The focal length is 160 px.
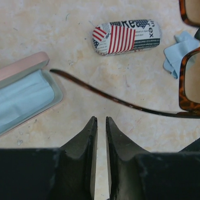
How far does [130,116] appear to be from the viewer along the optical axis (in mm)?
340

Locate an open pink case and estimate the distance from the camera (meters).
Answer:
(7, 98), 0.268 meters

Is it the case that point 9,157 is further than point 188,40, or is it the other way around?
point 188,40

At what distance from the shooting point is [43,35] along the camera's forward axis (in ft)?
1.032

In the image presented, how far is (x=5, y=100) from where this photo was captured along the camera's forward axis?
268 millimetres

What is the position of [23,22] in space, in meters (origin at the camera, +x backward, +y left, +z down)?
(-0.308, 0.146, -0.148)

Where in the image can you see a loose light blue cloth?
[180,52]

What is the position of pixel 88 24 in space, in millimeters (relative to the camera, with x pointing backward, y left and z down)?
(-345, 24, -162)

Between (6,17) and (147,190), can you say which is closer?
(147,190)

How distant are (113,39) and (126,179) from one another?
0.305 m

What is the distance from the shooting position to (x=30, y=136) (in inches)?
11.08

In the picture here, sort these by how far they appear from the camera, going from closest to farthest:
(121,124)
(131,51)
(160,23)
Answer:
(121,124), (131,51), (160,23)

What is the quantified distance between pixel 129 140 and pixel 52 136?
22.8 cm

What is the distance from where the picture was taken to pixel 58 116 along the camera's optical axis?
30.0 cm

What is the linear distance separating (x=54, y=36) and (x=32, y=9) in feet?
0.223

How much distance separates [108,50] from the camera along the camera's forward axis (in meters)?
0.320

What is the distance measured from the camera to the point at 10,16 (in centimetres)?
30.3

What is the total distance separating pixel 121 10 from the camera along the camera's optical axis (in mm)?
374

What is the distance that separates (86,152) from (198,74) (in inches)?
5.41
